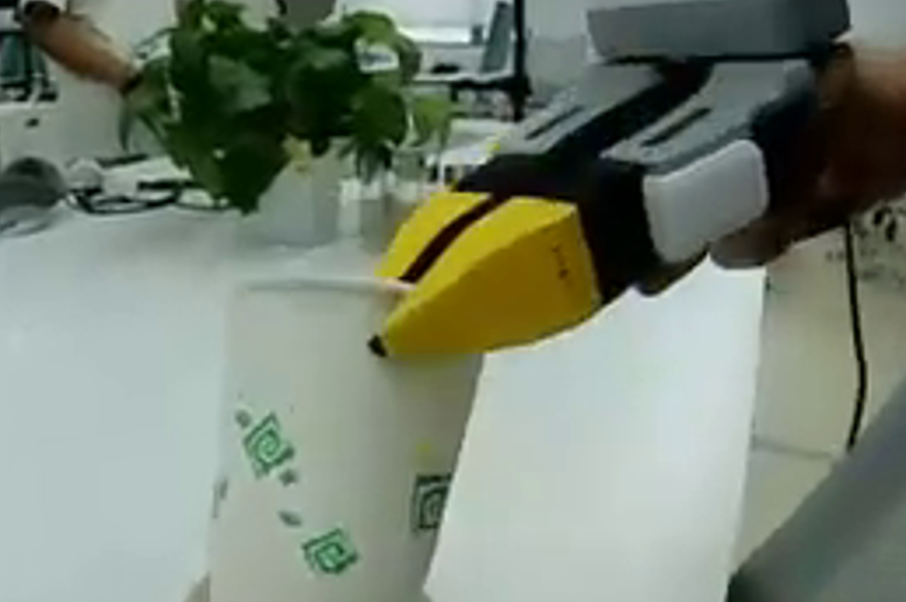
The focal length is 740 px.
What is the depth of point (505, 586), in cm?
35.4
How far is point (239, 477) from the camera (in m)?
0.174
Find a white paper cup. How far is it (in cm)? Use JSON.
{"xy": [341, 435], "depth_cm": 16.4}
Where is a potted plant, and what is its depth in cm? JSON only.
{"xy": [264, 110], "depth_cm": 78.5}
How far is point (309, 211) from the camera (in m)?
0.906
